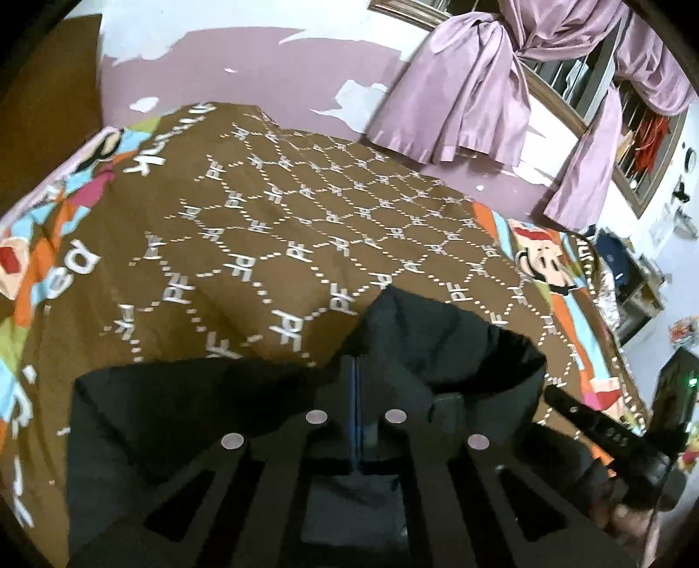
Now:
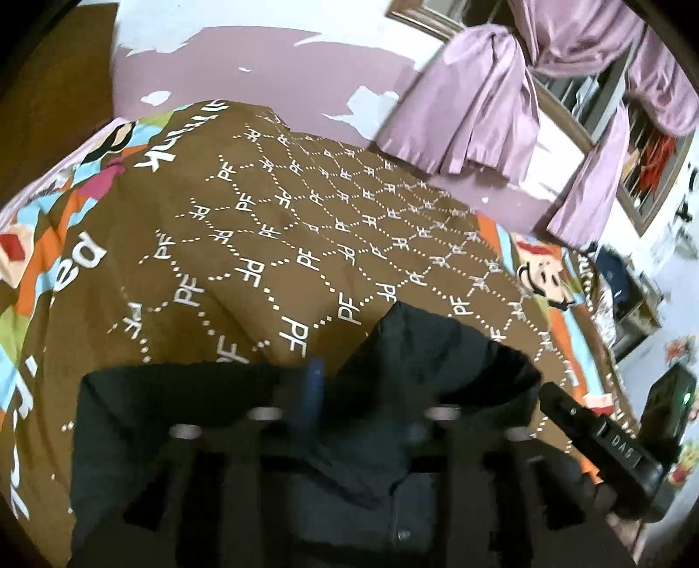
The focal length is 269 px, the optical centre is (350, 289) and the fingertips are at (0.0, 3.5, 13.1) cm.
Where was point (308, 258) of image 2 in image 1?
[300, 250]
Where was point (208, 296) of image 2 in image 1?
[198, 293]
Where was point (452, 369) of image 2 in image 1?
[452, 356]
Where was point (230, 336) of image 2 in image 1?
[220, 332]
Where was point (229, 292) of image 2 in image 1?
[219, 288]
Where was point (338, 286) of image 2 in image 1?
[331, 277]
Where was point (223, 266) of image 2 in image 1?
[212, 262]
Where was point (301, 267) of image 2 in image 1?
[292, 260]
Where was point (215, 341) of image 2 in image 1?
[205, 338]
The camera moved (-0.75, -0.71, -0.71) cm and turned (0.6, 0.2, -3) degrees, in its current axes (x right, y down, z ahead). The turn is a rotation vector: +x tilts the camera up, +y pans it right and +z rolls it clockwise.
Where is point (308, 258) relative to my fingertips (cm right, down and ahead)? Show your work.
In image 1: (300, 250)
Lens distortion: small
Without the rotation = (300, 250) rotated by (-0.6, -0.2, 3) degrees = (301, 250)
Disparity in y = 250 − 258 = -8 px, too small to triangulate
Depth ≈ 28.6 cm
Right of the camera = (x − centre x) × depth / focal length = (308 − 350) × 28.6 / 269 = -4.5 cm
Down from the camera = (y − centre y) × depth / focal length = (258 − 289) × 28.6 / 269 = -3.3 cm
Offset = (right, down, depth) − fingertips = (-4.5, -3.3, 28.6) − (0.0, 3.5, 13.1) = (-4.5, -6.8, 15.5) cm
Would closing now pinch that exact spot? no
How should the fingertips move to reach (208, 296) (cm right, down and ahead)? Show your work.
In image 1: (198, 293)
Lens distortion: too large to triangulate
Depth ≈ 20.3 cm
Right of the camera ≈ -11.9 cm
Down from the camera ≈ 0.5 cm
Offset = (right, down, depth) − fingertips = (-11.9, 0.5, 20.3) − (0.0, 3.5, 13.1) = (-11.9, -3.0, 7.2) cm
Would closing now pinch that exact spot? no
